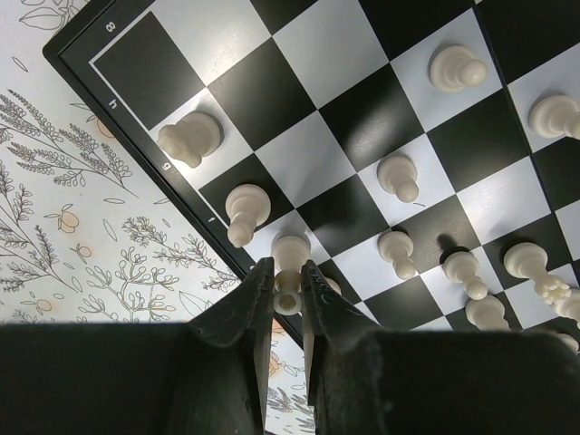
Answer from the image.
**Depth estimate for the spot at x=24, y=33, please. Use inches.**
5.8 inches

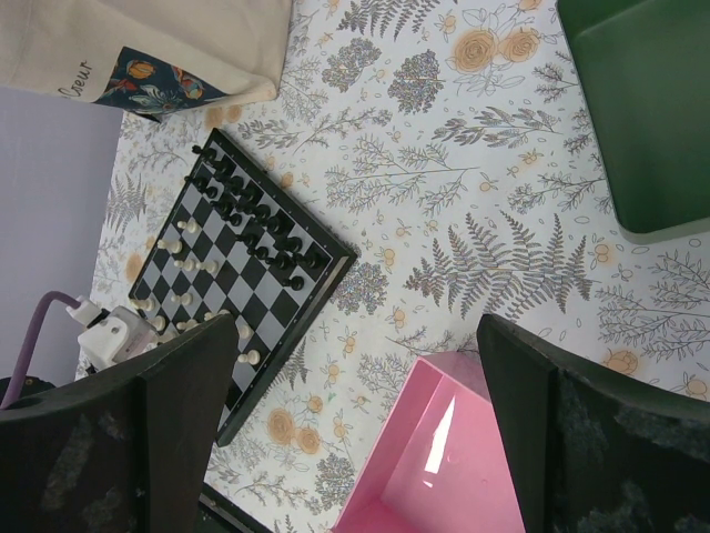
**Depth estimate for the spot at x=307, y=478, please. Use inches.**
17.8 inches

